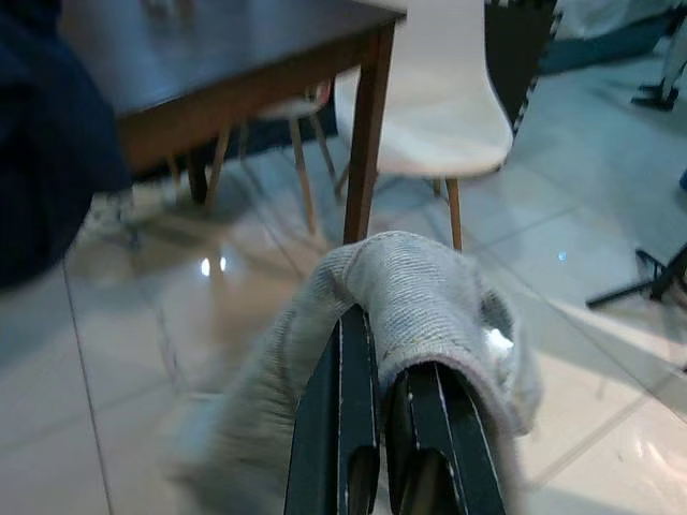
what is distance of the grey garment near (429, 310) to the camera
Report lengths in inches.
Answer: It's roughly 3.5 in from the lens.
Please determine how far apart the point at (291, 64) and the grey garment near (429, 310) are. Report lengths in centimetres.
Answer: 55.0 cm
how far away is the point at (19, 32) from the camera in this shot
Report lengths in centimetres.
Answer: The point at (19, 32) sits about 31.0 cm away.
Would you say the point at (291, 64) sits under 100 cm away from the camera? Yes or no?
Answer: Yes
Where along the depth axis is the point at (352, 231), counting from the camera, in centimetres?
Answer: The camera is 102.3 cm from the point at (352, 231).
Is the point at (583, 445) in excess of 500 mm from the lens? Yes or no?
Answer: Yes
